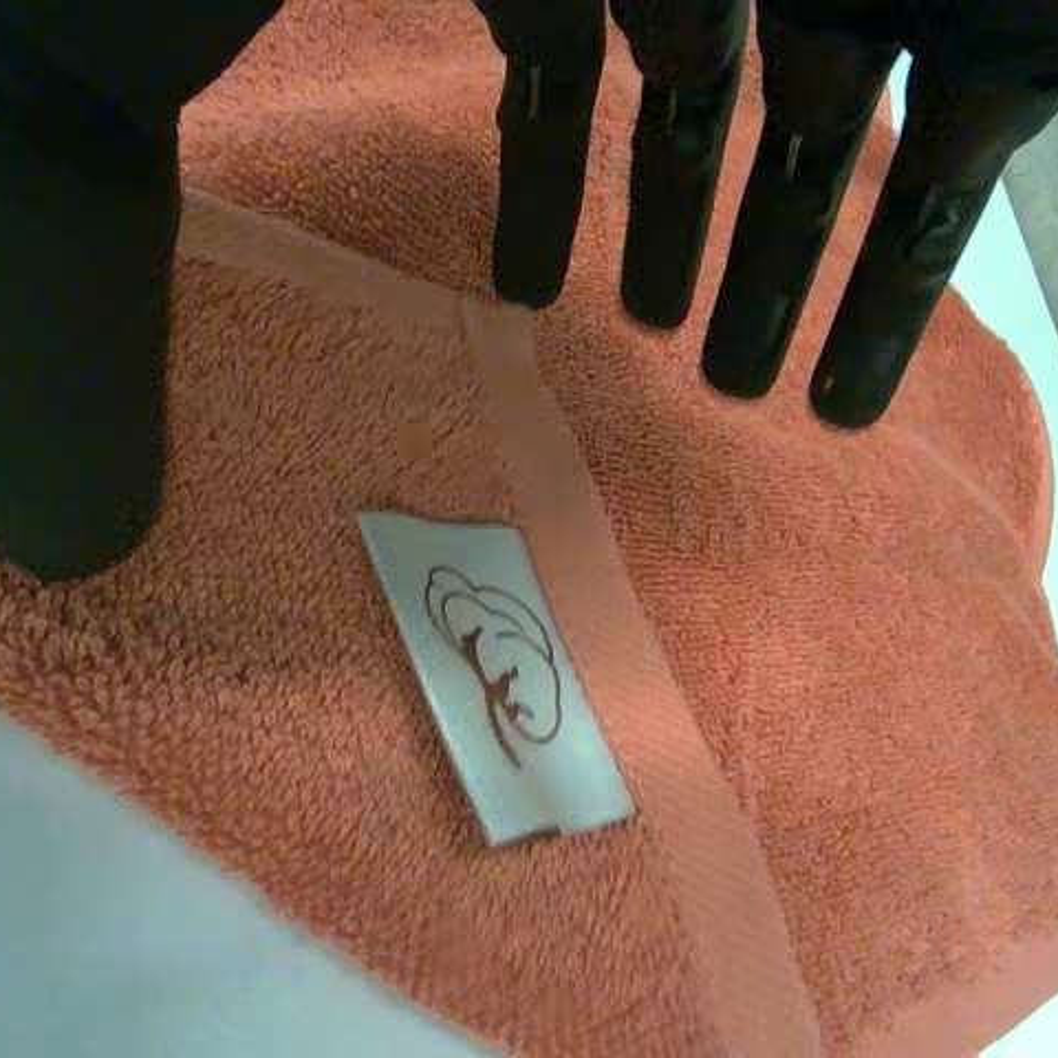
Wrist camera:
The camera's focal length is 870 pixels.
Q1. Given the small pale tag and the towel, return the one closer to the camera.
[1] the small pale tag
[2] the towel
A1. [1] the small pale tag

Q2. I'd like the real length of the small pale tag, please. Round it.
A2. 6 centimeters.

